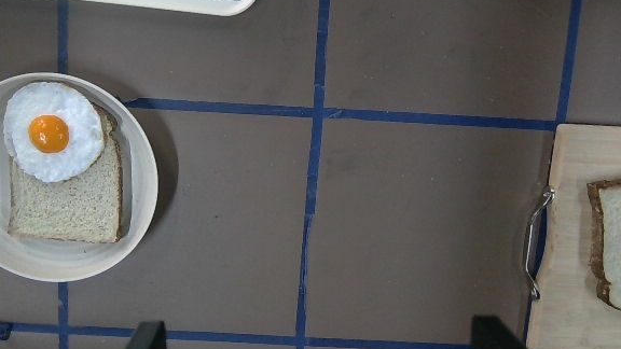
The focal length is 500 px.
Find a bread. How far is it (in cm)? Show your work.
Pixel: (603, 192)
Edge pixels: (604, 181), (604, 301)
Size in pixels = 301 - 181 = 120 px
Actual size: about 12.2 cm
Depth = focal length * actual size / size in pixels = 500 * 12.2 / 120 = 50.8 cm
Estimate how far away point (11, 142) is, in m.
0.458
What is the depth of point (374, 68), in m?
0.478
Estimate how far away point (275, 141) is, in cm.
48.8
